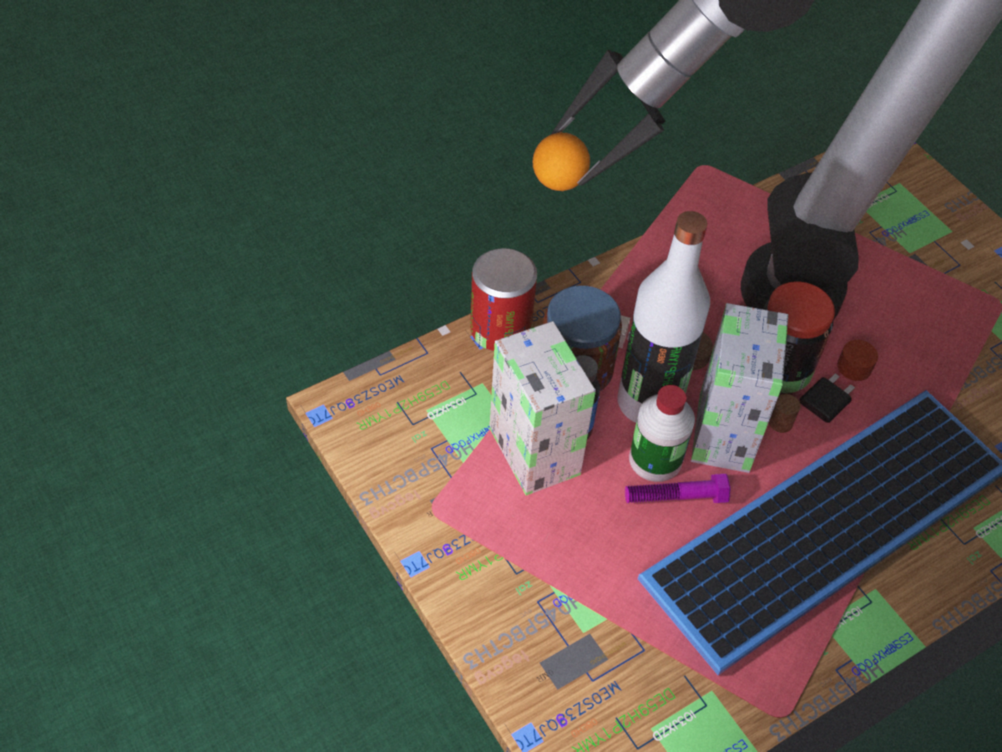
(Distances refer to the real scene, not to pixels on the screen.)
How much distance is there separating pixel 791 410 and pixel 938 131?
1576mm

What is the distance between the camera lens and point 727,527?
1.368 meters

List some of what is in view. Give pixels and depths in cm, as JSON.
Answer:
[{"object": "box", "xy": [540, 407], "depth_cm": 127.1}, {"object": "bottle", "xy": [661, 434], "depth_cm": 134.9}]

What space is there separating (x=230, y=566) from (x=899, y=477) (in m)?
1.123

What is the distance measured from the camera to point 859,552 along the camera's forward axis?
135.7 centimetres

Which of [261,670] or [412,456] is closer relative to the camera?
[412,456]

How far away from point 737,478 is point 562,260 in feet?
3.732

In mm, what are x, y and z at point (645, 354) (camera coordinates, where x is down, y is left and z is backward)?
(-23, -155, -1365)

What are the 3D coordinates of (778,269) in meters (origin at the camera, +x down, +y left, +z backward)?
(-0.123, -0.322, -1.475)

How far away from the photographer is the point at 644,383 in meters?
1.402

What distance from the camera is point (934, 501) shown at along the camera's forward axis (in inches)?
55.06

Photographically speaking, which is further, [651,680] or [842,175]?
[842,175]

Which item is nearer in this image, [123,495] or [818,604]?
[818,604]

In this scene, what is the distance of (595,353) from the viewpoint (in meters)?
1.411

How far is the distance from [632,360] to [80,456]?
118.6 centimetres

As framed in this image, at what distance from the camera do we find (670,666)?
1291 millimetres

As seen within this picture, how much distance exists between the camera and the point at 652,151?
8.833 ft

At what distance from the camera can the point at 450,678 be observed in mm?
1979
